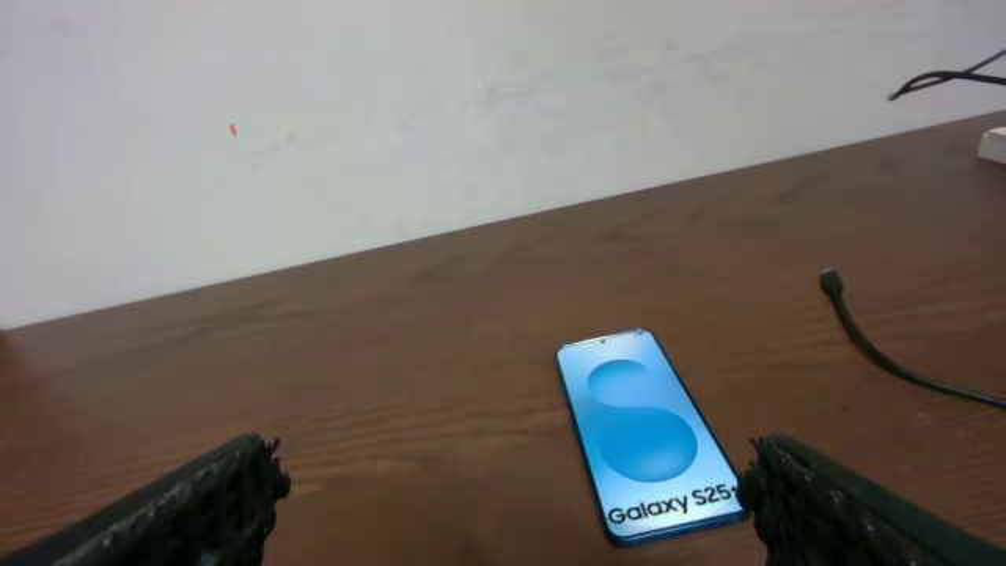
**the phone, width
[A] 10.3cm
[B] 14.7cm
[C] 7.3cm**
C

